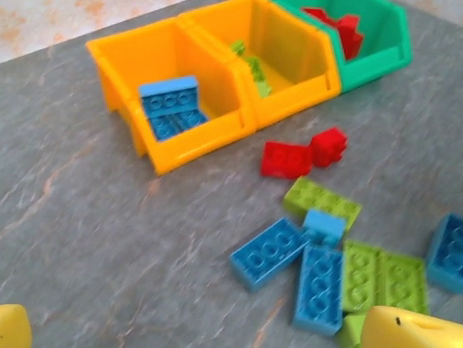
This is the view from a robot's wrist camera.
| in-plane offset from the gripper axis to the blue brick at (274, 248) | 0.068 m to the right, 0.106 m down |
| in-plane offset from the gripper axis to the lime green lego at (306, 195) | 0.104 m to the right, 0.081 m down |
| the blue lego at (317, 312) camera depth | 0.267 m |
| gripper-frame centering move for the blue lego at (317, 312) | 0.092 m to the right, 0.127 m down |
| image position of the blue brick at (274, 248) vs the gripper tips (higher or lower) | higher |
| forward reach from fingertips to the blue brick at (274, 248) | 0.184 m |
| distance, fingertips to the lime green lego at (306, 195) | 0.270 m |
